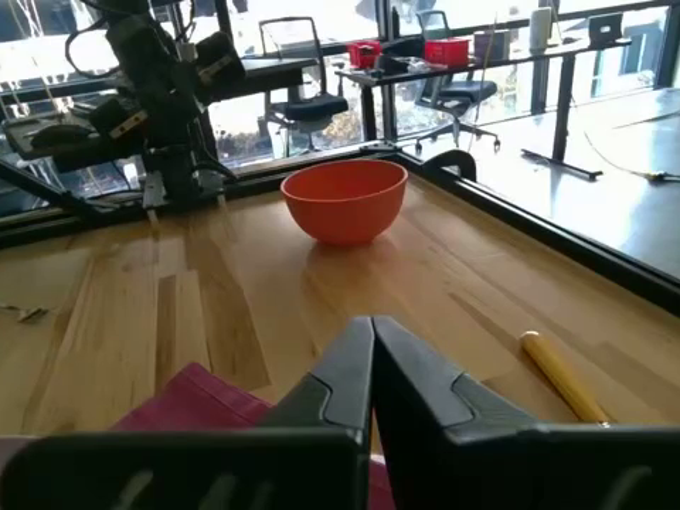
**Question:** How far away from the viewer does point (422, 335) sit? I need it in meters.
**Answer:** 0.390 meters.

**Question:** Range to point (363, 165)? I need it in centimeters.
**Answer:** 60.2 centimeters.

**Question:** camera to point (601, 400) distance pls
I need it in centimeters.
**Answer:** 31.0 centimeters.

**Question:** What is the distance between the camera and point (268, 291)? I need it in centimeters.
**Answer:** 47.8 centimeters.

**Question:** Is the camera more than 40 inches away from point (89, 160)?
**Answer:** Nope.

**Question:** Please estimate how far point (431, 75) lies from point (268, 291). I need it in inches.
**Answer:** 90.9 inches.

